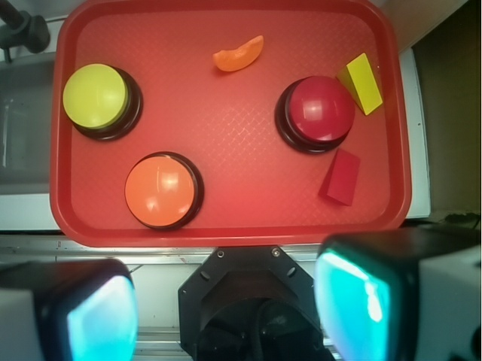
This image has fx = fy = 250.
the red-domed button at (318, 111) → the yellow wedge at (361, 82) length (cm): 7.6
estimated width of the orange button at (160, 190) (cm): 7.1
depth of the yellow-domed button at (96, 98) (cm): 25.6
the red wedge block physical width (cm): 3.5
d(the red wedge block at (340, 176), the orange button at (160, 190)) (cm): 19.9
